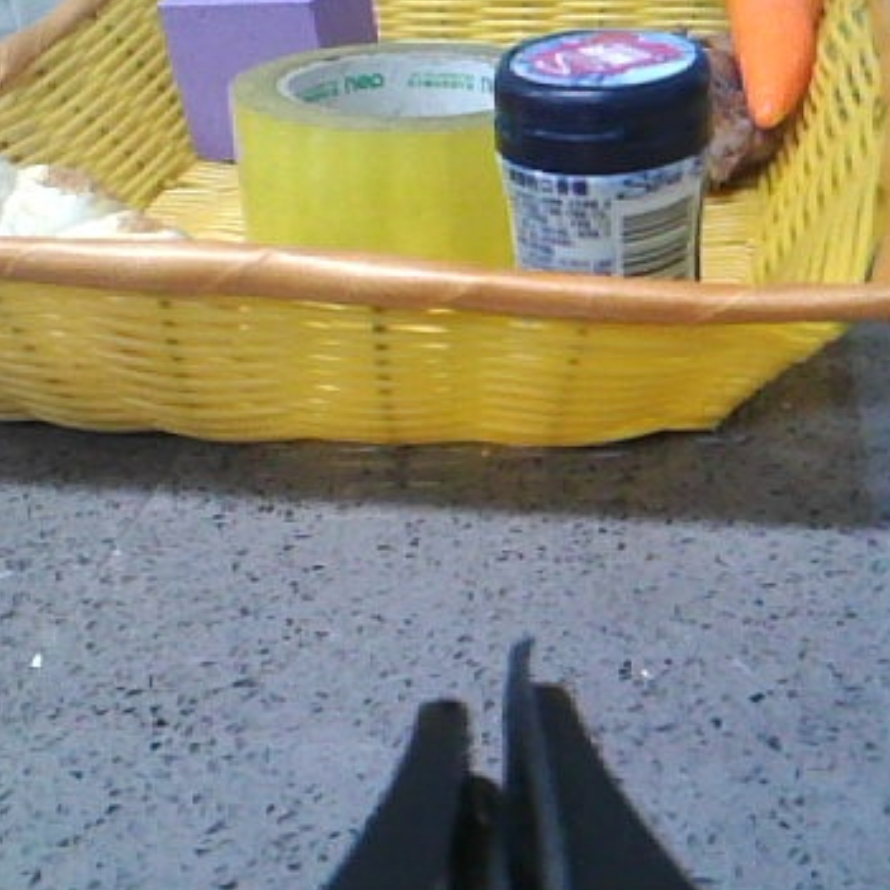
<question>What move in the plane at right angles to the fingers makes the tool tip face the toy carrot at [774, 3] head-on? Use a full sentence.</question>
<answer>The gripper is lined up with the toy carrot at [774, 3] once it moves 9.7 centimeters right and 6.3 centimeters up.</answer>
<question>For alignment with the purple block at [259, 29], would you move the gripper left or right? Use a full sentence.</question>
<answer>To line up with the purple block at [259, 29], the gripper must shift left.</answer>
<question>How much left-right adjustment before the fingers are lined up with the dark blue jar at [602, 153]? Use a full sentence.</question>
<answer>To be in line with the dark blue jar at [602, 153], the fingertips should slide 2.3 centimeters right.</answer>
<question>Tell the distance of the fingers tips to the tape at [368, 153]. Use a full sentence.</question>
<answer>The distance from the fingertips to the tape at [368, 153] is 24.1 centimeters.</answer>
<question>Give me the range from the camera to the dark blue jar at [602, 153]. Use a full sentence.</question>
<answer>The dark blue jar at [602, 153] is at a depth of 26.2 centimeters.</answer>
<question>Please estimate how far the purple block at [259, 29] lies ahead of the gripper tips along its pointing axis. Use a full sentence.</question>
<answer>Depth-wise, along the approach, the purple block at [259, 29] lies in front of the fingers by 36.7 centimeters.</answer>
<question>What's the vertical misalignment between the gripper heading and the purple block at [259, 29], seen in the wrist cam? Use a full sentence.</question>
<answer>In gripper coordinates, the vertical delta from the gripper's pointing axis to the purple block at [259, 29] is 5.5 centimeters up.</answer>
